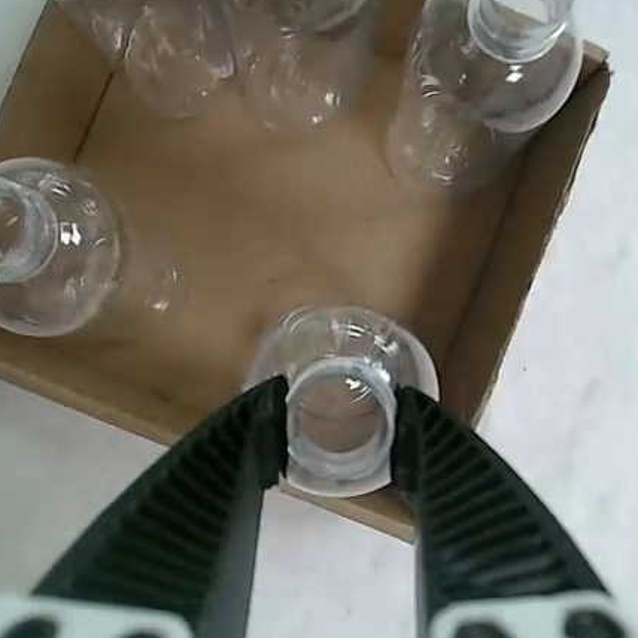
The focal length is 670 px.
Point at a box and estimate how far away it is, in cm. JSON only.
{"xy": [276, 230], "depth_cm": 25.0}
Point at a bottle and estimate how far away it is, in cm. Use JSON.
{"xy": [494, 60], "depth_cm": 15.4}
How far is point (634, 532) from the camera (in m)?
0.256
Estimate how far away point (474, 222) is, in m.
0.256
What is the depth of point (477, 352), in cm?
22.0
